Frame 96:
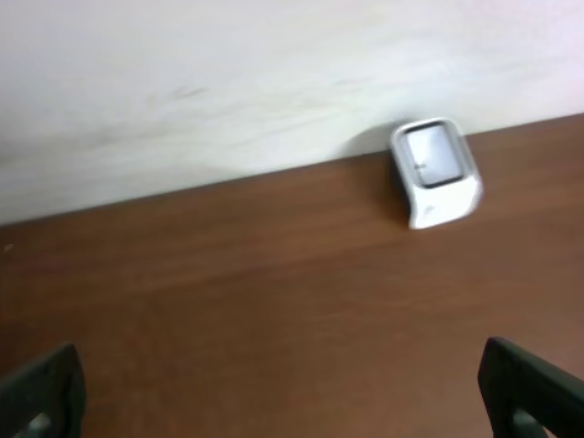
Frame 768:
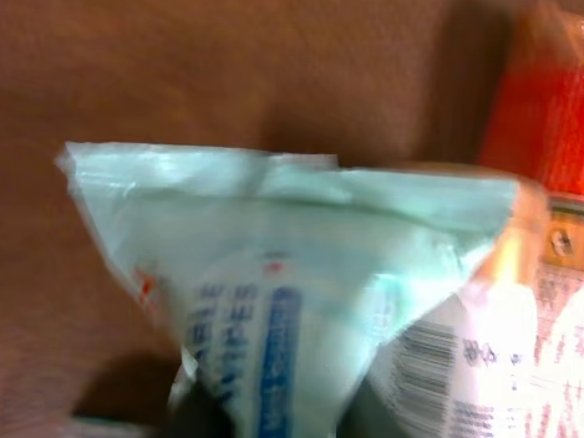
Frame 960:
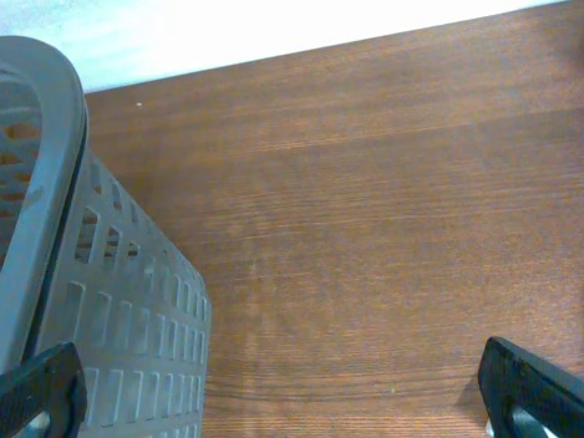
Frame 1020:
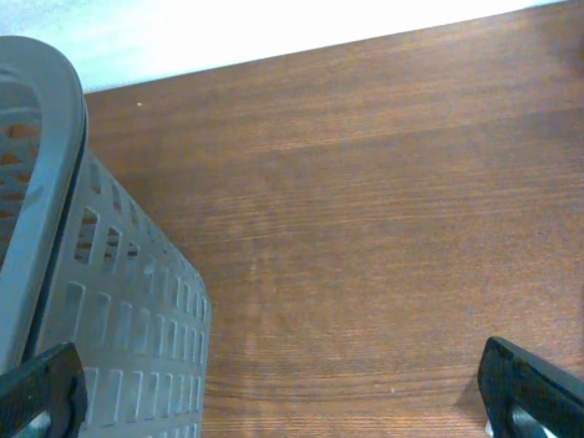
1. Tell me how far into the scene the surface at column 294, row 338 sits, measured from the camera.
15.5 inches.
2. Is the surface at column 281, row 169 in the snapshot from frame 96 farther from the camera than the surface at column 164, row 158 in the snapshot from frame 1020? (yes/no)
Yes.
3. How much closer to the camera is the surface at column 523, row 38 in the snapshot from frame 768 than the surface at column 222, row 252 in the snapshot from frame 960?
12.0 inches.
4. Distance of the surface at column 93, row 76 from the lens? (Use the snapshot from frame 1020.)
22.5 inches.
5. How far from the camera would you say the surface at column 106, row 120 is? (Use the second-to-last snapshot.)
22.2 inches.
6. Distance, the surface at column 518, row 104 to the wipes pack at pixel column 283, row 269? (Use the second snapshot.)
4.2 inches.
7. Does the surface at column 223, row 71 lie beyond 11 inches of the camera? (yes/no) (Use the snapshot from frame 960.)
Yes.
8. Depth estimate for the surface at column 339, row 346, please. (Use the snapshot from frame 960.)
15.0 inches.
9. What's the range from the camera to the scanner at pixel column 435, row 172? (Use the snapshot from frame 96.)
20.7 inches.
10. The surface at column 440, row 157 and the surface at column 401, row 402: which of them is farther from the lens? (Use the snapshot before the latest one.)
The surface at column 440, row 157.
